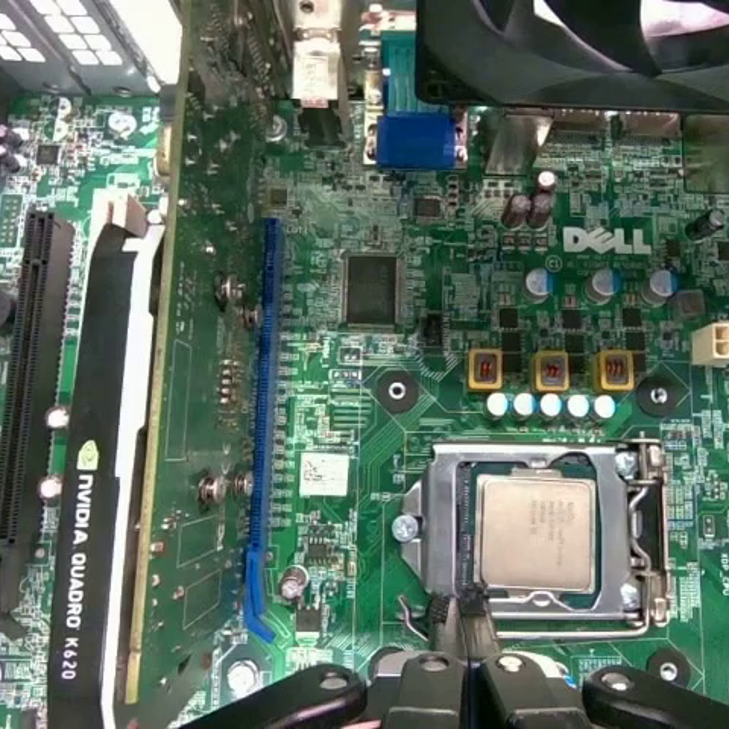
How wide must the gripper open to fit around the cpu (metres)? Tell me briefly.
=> About 0.031 m across.
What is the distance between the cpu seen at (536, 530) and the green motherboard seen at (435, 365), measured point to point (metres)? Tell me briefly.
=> Roughly 0.053 m.
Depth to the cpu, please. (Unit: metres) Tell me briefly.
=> Somewhere near 0.160 m.
